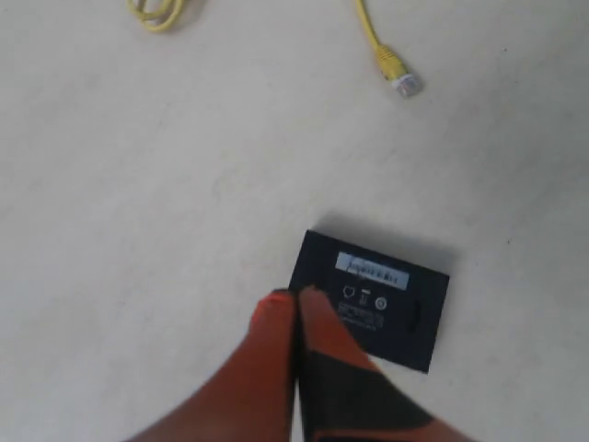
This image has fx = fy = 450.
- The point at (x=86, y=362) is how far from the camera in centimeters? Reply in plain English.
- It's roughly 25.9 centimeters from the lens.
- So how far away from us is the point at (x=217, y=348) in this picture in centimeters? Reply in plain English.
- 26.3 centimeters.
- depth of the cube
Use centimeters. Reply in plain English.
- I can't spot any cube.
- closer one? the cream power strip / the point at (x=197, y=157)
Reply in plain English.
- The camera can't see the cream power strip from here.
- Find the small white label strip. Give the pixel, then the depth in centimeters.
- (x=372, y=272), 25.1 centimeters
